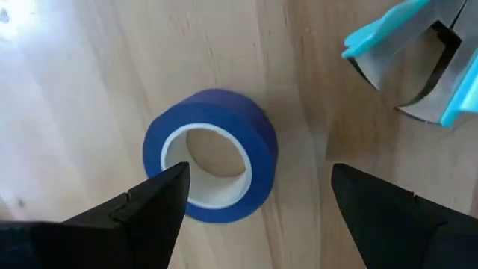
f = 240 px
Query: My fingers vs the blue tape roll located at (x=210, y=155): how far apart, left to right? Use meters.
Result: Probably 0.027m to the left.
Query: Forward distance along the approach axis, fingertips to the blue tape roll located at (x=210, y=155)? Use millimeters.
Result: I'd say 28mm.
